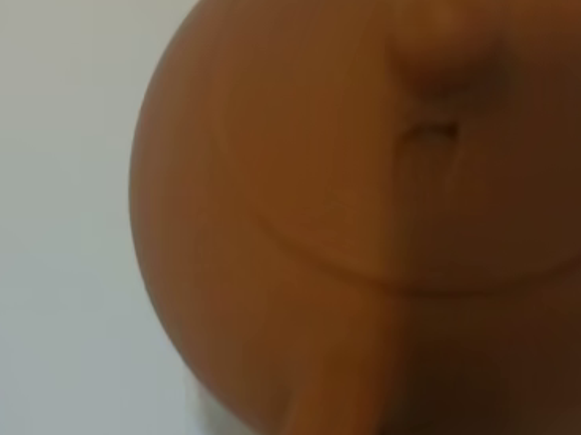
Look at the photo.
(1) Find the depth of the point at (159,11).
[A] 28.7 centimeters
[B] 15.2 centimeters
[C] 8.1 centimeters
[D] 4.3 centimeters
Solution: [A] 28.7 centimeters
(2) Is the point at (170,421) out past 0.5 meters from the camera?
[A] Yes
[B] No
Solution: [B] No
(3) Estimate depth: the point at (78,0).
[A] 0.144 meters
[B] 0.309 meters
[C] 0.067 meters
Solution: [B] 0.309 meters
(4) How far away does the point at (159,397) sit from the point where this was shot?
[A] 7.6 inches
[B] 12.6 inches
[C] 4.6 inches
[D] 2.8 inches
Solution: [B] 12.6 inches
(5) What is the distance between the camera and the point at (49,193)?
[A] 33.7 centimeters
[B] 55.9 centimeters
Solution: [A] 33.7 centimeters
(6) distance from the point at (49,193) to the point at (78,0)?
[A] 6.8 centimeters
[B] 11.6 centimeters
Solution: [A] 6.8 centimeters
